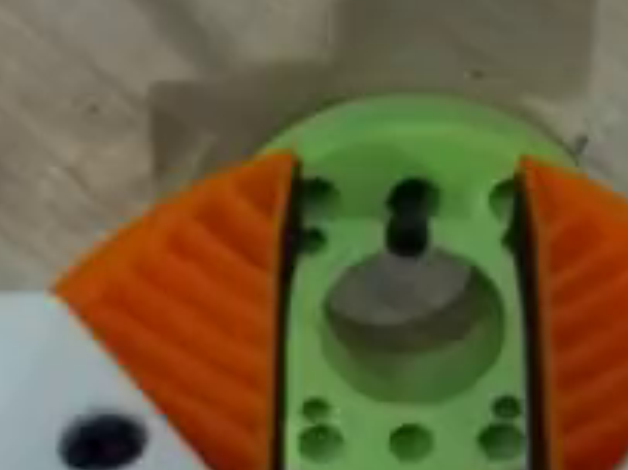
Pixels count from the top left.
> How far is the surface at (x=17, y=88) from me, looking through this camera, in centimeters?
23.2 centimeters
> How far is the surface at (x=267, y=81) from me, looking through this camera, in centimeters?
22.9 centimeters
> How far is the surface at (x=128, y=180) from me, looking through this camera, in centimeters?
24.2 centimeters
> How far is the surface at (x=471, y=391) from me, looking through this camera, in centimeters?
22.1 centimeters
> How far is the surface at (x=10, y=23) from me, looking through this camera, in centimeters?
22.6 centimeters
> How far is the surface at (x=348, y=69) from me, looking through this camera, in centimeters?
22.8 centimeters
